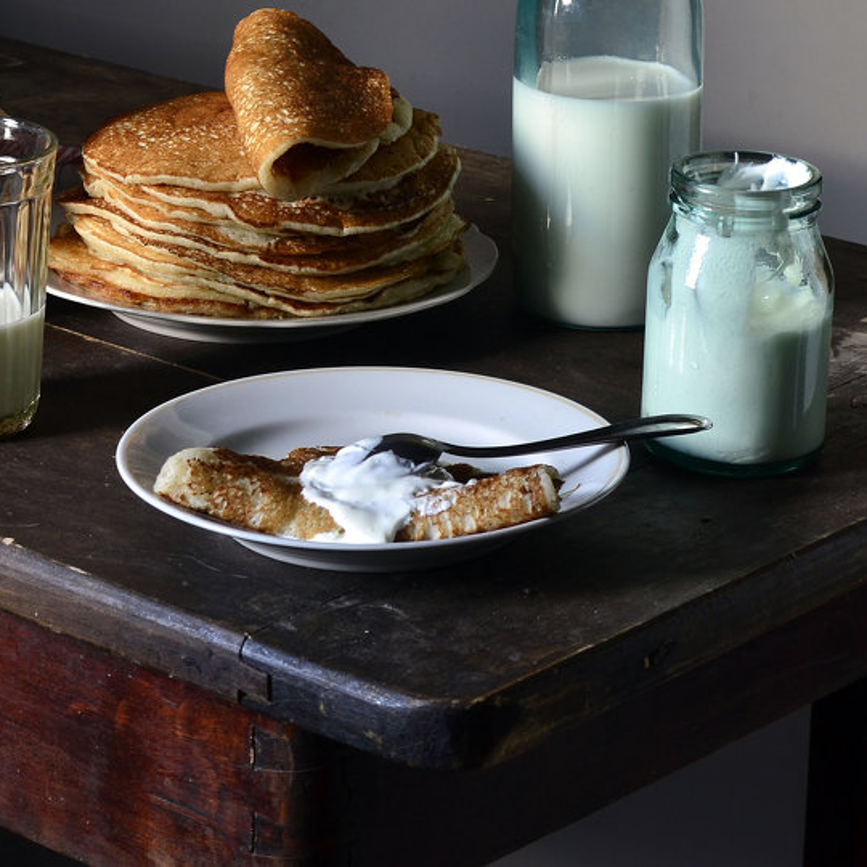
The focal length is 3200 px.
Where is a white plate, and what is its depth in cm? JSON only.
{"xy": [368, 416], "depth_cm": 119.1}
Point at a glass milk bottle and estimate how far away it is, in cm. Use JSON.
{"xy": [602, 66], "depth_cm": 127.3}
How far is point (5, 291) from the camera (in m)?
1.202
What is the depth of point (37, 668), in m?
1.152
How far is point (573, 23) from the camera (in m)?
1.270
